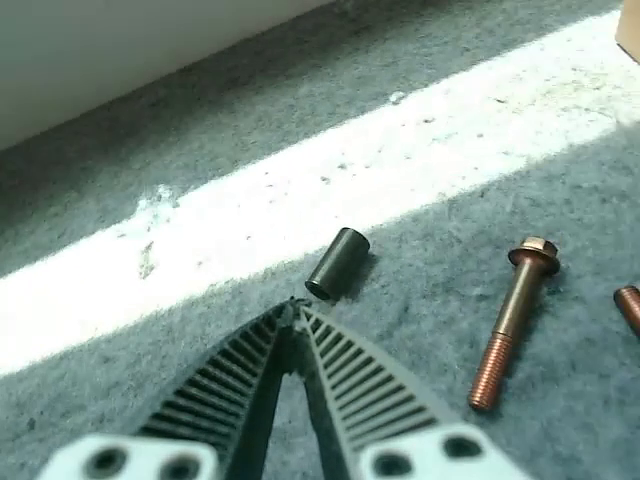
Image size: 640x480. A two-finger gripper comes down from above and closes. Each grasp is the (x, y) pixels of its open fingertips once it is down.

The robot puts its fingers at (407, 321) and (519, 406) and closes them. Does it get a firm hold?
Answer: No

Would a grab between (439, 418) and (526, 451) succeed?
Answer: No

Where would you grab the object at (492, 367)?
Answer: [[468, 313], [557, 338]]

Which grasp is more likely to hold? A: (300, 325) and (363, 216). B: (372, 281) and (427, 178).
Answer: A

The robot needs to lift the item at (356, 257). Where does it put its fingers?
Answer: [[313, 258], [372, 283]]

